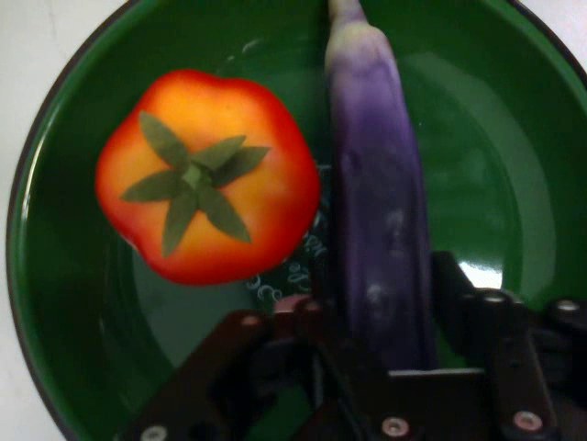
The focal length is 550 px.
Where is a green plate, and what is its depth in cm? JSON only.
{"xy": [517, 175], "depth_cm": 21.2}
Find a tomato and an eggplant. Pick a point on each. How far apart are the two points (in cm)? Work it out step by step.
Tomato: at (205, 187), depth ≈ 16.8 cm
Eggplant: at (377, 184), depth ≈ 17.4 cm
Difference in the image plane ≈ 5.3 cm
Depth difference = 17.4 - 16.8 = 0.6 cm
Straight-line distance = √(difference in the image plane² + depth difference²) = √(5.3² + 0.6²) = 5.3 cm
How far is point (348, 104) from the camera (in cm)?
18.4
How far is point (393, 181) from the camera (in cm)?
17.4
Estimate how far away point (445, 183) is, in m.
0.21
